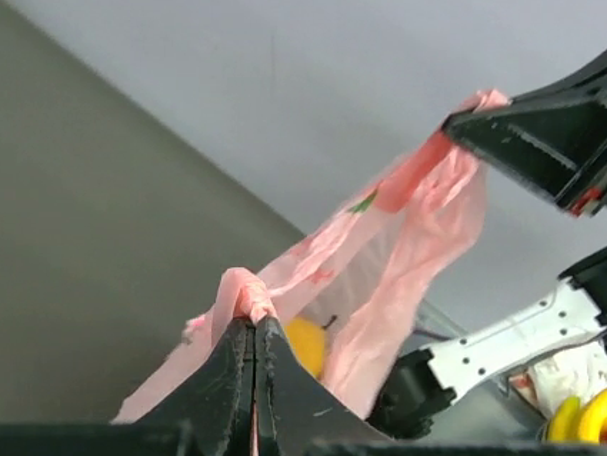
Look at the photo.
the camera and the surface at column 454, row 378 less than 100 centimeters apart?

Yes.

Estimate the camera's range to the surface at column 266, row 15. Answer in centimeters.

Roughly 75.0 centimeters.

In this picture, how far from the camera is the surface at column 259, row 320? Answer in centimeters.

Roughly 13.6 centimeters.

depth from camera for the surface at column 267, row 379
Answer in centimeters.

Roughly 10.0 centimeters.

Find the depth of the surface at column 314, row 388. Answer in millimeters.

Roughly 98 millimeters.

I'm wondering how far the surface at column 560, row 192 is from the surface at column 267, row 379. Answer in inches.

Roughly 12.1 inches.

